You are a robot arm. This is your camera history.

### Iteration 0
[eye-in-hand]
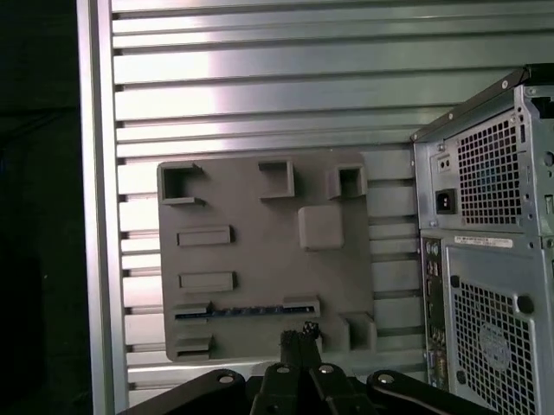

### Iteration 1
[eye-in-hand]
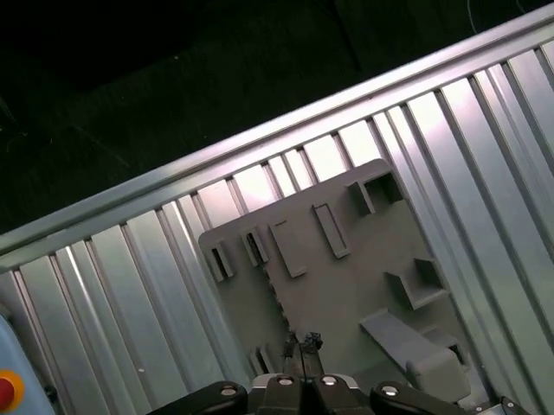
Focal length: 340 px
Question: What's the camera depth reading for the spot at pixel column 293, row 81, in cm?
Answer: The camera sees the spot at pixel column 293, row 81 at a depth of 118.3 centimetres.

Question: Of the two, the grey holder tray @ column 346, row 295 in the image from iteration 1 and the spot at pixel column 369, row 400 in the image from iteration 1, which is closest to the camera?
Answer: Of the grey holder tray @ column 346, row 295 in the image from iteration 1 and the spot at pixel column 369, row 400 in the image from iteration 1, the camera is closer to the spot at pixel column 369, row 400 in the image from iteration 1.

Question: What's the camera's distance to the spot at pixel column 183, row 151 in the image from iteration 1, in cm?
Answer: Looking through the camera, the spot at pixel column 183, row 151 in the image from iteration 1 is about 116.9 centimetres away.

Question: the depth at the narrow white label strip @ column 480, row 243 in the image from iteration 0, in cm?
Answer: In camera coordinates, the narrow white label strip @ column 480, row 243 in the image from iteration 0 has a depth of 25.1 centimetres.

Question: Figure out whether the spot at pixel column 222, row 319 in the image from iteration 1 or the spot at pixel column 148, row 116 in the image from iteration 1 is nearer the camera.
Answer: Comparing the spot at pixel column 148, row 116 in the image from iteration 1 and the spot at pixel column 222, row 319 in the image from iteration 1, the smaller distance from the camera belongs to the spot at pixel column 222, row 319 in the image from iteration 1.

